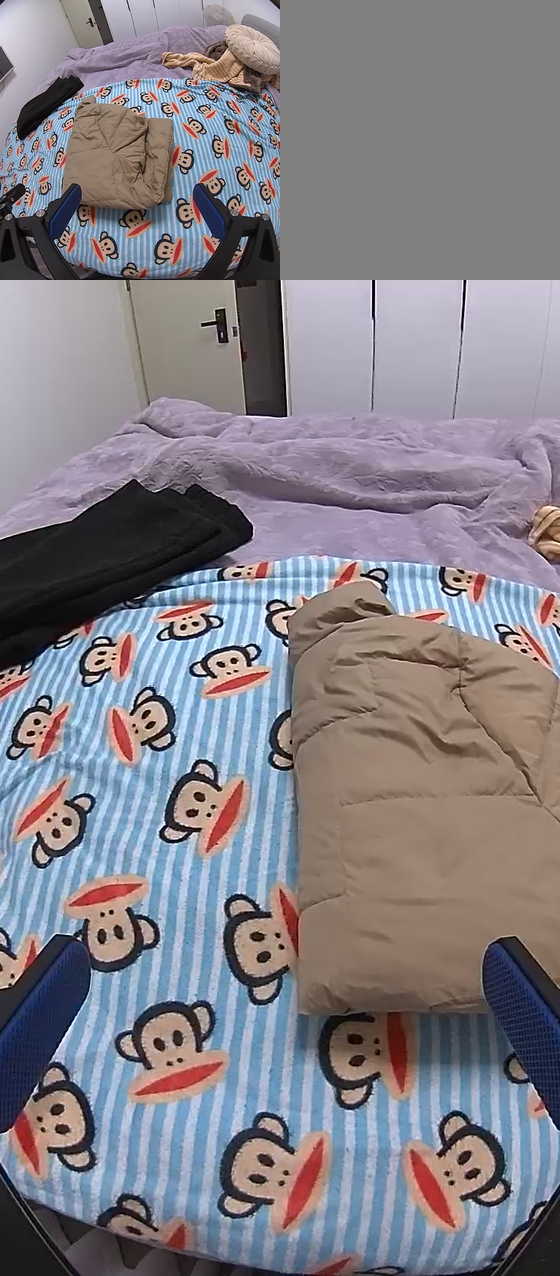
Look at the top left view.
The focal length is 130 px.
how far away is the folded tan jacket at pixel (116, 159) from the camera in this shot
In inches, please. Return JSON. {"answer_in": 10.9}
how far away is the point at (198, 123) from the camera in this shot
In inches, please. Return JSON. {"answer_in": 16.8}
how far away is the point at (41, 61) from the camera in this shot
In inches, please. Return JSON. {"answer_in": 52.1}
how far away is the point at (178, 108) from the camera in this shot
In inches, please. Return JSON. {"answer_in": 19.0}
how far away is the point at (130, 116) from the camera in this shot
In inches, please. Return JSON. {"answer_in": 13.3}
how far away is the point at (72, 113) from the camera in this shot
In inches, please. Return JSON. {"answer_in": 21.6}
